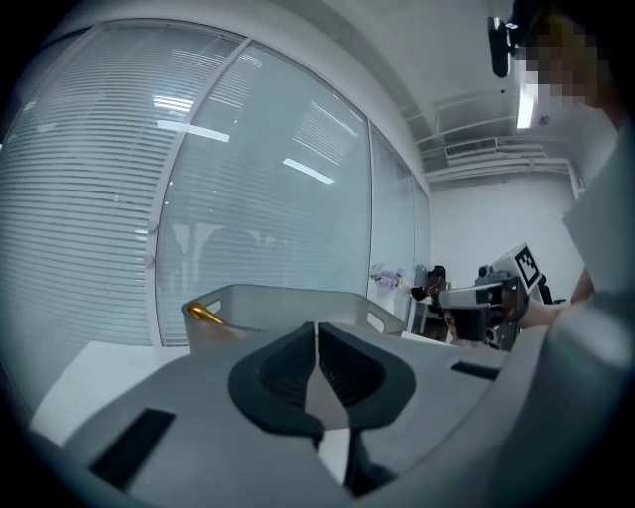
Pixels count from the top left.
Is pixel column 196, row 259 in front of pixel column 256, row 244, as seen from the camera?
yes

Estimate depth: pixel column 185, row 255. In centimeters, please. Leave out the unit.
39.1

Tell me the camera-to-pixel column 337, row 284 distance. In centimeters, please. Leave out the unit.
81.9

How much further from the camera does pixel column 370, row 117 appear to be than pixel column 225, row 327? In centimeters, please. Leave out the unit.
92.0

